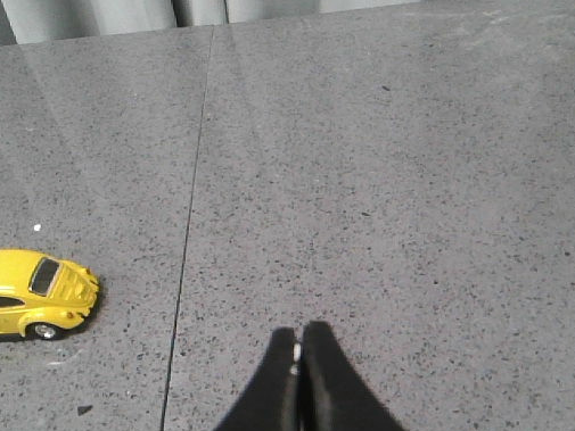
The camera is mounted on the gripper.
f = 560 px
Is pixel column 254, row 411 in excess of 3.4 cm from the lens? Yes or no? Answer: Yes
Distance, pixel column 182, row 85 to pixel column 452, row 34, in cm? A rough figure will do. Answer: 28
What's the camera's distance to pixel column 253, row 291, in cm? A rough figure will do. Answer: 34
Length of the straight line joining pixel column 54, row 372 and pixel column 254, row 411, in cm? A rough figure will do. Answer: 27
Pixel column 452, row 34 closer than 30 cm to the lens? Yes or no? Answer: No
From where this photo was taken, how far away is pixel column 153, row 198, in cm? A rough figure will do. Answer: 42
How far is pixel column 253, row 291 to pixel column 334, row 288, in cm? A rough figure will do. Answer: 5
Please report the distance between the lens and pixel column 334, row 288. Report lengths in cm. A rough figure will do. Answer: 34
